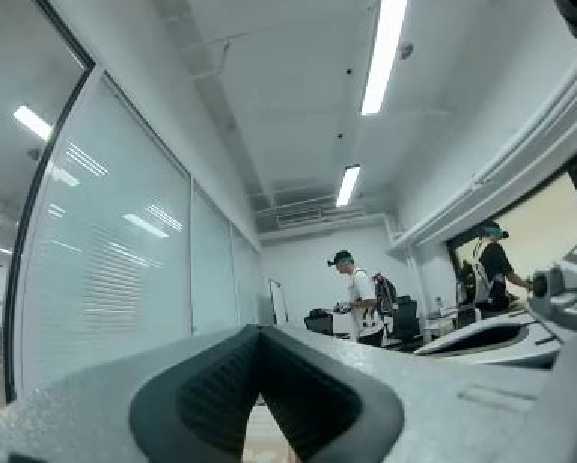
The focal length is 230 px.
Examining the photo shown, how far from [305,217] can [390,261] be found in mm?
2091

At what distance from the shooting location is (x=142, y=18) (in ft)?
3.40

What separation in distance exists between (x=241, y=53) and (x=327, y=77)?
97.2 cm

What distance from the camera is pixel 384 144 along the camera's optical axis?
10.892 feet

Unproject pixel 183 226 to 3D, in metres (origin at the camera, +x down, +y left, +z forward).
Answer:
(-0.027, 0.757, 1.528)

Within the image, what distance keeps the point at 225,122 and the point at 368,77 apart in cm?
177.2

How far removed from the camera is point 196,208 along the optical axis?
1.81 metres

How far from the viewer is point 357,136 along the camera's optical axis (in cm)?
289.7

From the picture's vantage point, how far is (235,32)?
154.0cm

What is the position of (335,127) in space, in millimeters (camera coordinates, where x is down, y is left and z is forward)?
(-1418, -666, 2948)

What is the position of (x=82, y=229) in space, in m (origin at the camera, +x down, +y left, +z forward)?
(0.005, 0.769, 0.653)

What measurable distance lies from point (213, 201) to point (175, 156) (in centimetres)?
79.2

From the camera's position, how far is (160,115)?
4.307ft

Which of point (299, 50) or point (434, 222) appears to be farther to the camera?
point (434, 222)

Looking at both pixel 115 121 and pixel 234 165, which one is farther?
pixel 234 165

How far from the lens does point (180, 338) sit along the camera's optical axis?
1230 millimetres

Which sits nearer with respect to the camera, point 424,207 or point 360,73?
point 360,73

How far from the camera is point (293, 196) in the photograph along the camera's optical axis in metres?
4.54

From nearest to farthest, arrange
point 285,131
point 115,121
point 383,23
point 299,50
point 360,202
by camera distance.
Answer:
point 115,121, point 383,23, point 299,50, point 285,131, point 360,202

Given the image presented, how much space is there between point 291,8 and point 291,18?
0.10 meters

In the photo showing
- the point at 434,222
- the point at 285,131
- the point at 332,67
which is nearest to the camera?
the point at 332,67

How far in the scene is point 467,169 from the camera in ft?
8.57

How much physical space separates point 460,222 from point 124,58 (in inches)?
167.91
